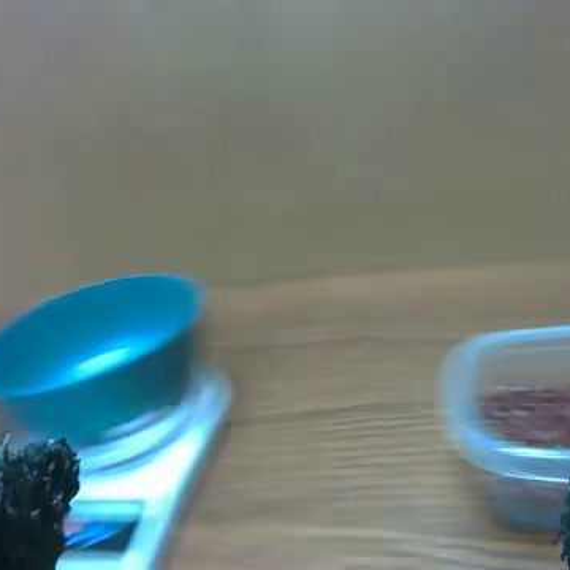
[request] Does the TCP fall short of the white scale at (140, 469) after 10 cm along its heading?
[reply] yes
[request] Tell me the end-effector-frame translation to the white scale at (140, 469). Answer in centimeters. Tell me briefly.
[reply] It's 13.0 cm left, 19.1 cm down and 19.3 cm forward.
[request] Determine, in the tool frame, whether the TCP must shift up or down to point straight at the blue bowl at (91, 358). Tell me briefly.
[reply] Go down.
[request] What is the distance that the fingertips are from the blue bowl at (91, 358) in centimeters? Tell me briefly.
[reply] Around 41.2 cm to the blue bowl at (91, 358).
